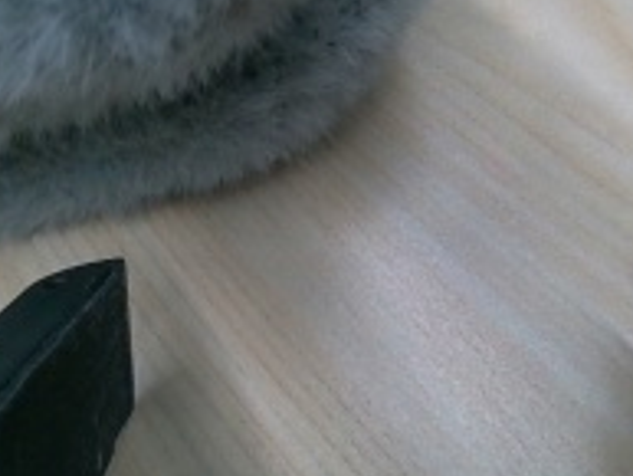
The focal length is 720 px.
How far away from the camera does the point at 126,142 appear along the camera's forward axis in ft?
0.397

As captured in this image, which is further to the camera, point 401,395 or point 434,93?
point 434,93

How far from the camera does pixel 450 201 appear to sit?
0.401 feet

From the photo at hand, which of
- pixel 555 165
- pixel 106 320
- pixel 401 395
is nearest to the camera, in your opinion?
pixel 106 320

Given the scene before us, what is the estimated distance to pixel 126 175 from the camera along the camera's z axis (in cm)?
12.2

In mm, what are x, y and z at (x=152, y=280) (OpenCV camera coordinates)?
(-26, 7, 116)

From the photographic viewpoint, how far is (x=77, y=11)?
0.326ft

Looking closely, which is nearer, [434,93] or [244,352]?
[244,352]

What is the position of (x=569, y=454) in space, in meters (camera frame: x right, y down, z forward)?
(0.036, 0.031, 0.101)

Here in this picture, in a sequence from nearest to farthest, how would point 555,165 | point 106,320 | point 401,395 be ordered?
point 106,320 < point 401,395 < point 555,165

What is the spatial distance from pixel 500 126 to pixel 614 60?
2.9 centimetres

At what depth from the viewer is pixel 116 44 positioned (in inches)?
4.01

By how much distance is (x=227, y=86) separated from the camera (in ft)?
0.399

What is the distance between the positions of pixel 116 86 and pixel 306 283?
42 mm

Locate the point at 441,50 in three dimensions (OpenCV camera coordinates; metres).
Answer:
(0.024, -0.036, 0.139)

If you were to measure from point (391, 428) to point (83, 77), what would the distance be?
0.222 ft

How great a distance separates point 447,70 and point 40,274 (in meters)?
0.082

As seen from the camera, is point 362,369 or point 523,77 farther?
point 523,77

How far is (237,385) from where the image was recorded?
0.107 metres

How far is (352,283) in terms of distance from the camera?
0.115 metres

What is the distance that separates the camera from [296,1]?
0.116 meters

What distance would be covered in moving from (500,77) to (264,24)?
0.049 metres

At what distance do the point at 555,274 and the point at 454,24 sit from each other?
0.057 metres
